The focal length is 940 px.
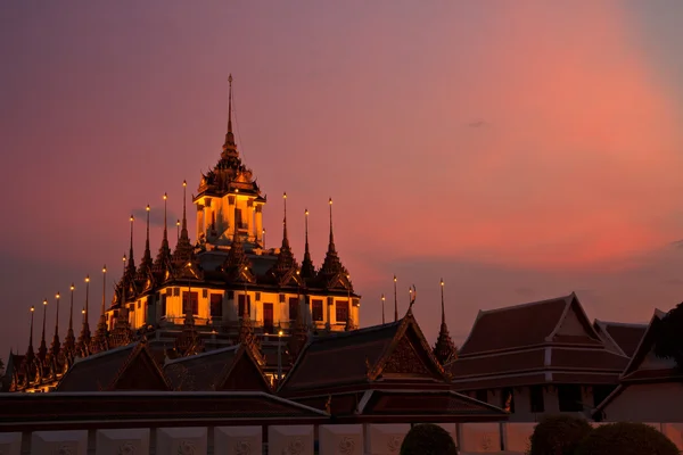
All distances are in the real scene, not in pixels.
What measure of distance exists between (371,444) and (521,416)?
21.6m

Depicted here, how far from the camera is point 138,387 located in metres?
34.4

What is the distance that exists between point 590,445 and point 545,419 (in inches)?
205

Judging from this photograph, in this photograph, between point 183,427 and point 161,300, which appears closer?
point 183,427

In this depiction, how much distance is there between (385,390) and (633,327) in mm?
28944

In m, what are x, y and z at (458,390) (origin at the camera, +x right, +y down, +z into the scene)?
(6.20, 8.68, 49.78)

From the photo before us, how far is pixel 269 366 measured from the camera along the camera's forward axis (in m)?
68.1

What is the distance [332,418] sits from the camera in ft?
98.9

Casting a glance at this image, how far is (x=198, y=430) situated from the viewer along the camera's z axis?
79.2ft

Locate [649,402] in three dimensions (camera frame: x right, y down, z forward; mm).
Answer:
(14130, 8019, 42969)

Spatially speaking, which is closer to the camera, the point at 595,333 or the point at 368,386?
the point at 368,386

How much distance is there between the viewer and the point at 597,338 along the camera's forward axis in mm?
48625

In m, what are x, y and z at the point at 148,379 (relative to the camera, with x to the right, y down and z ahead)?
(-7.12, 5.61, 34.56)

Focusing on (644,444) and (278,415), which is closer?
(644,444)

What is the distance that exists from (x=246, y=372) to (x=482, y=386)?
17.0 m

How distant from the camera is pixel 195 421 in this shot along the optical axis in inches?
1073

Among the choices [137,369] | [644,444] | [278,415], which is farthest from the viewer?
[137,369]

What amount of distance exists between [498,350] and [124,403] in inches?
1056

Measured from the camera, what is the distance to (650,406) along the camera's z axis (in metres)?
42.9

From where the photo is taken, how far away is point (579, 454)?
18.2 meters

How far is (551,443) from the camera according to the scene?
2230cm

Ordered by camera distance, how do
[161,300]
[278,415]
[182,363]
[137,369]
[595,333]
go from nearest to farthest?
[278,415]
[137,369]
[182,363]
[595,333]
[161,300]

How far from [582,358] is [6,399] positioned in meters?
30.0
